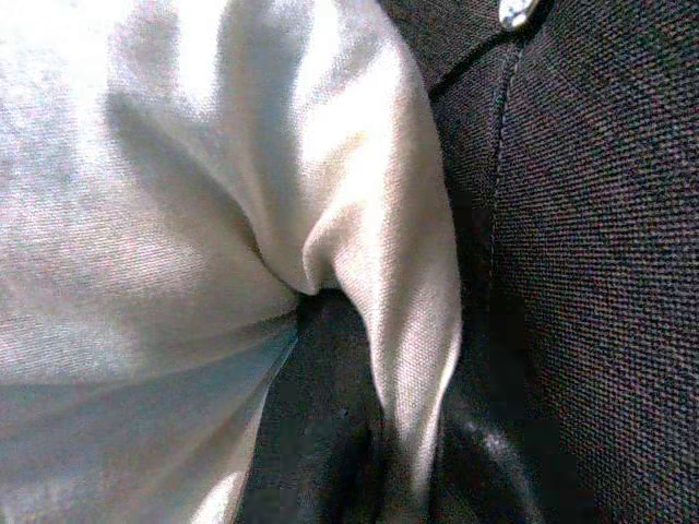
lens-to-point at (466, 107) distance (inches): 3
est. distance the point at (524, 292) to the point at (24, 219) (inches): 3
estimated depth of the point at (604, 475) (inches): 3
